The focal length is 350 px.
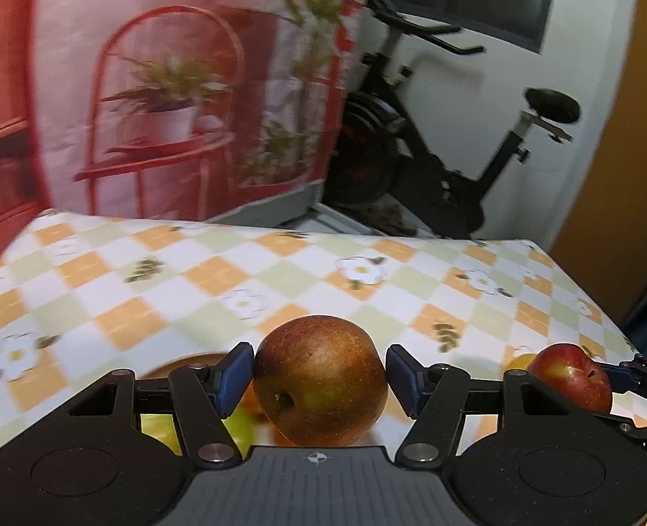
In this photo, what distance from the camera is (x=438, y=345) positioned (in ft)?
1.101

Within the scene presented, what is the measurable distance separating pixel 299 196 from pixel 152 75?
77.8cm

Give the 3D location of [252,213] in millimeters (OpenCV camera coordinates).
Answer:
(-234, -165, 1126)

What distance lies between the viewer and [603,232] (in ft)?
2.233

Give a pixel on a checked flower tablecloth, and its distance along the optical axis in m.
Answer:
(279, 275), 0.384 m

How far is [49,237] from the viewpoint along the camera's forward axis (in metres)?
0.350

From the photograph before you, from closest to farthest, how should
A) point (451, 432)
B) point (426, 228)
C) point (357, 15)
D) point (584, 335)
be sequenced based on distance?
point (451, 432) → point (584, 335) → point (357, 15) → point (426, 228)

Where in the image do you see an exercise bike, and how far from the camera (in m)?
[443, 200], 1.238 m

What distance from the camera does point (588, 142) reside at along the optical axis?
1.008 meters

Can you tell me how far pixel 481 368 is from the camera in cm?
31.5

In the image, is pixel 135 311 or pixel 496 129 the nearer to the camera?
pixel 135 311

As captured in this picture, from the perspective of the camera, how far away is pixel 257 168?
3.417ft

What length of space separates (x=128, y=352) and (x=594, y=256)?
3.292 ft

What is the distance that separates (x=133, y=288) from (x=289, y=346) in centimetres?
25.3

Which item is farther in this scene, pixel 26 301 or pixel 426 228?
pixel 426 228

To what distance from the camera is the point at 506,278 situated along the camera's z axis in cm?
47.2

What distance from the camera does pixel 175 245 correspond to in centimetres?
39.1

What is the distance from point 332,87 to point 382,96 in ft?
0.701

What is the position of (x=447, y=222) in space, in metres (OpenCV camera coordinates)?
(0.479, -0.158, 1.276)

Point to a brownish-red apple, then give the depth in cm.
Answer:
(320,382), 13.2 cm
